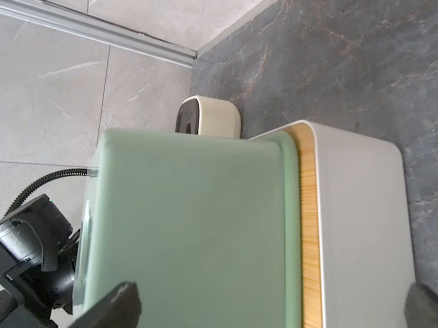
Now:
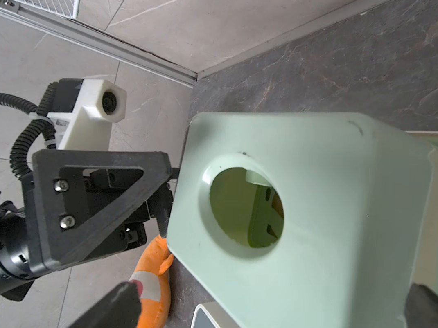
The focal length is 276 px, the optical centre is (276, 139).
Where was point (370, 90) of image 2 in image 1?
[393, 38]
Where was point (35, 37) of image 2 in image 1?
[14, 26]
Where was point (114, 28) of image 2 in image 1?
[94, 7]
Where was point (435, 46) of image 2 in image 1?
out of view
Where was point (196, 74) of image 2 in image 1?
[196, 53]
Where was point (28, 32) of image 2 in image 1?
[5, 22]
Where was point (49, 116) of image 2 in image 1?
moved
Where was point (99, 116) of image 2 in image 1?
moved
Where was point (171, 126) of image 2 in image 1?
[174, 112]
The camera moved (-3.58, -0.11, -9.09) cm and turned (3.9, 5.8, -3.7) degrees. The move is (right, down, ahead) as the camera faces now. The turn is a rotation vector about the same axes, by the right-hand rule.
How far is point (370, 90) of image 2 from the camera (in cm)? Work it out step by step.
In image 1: (393, 38)
Lens distortion: small, but non-square pixels can throw off triangulation
Estimated depth ≈ 33.3 cm
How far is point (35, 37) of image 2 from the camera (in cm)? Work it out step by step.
In image 1: (14, 26)
Lens distortion: small, but non-square pixels can throw off triangulation
Estimated depth ≈ 58.9 cm
